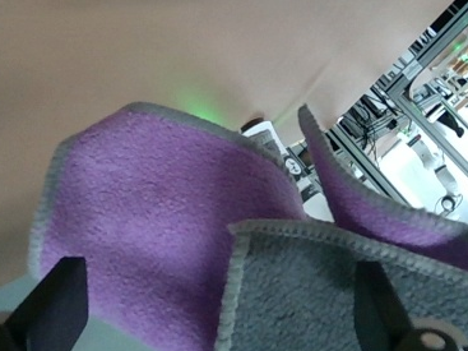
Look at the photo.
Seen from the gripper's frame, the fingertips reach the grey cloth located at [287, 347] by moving two centimetres right, two centimetres down and zero centimetres back.
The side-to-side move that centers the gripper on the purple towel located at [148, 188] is three centimetres left.
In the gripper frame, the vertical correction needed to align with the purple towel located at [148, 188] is three centimetres up.
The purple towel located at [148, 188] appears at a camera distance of nineteen centimetres.
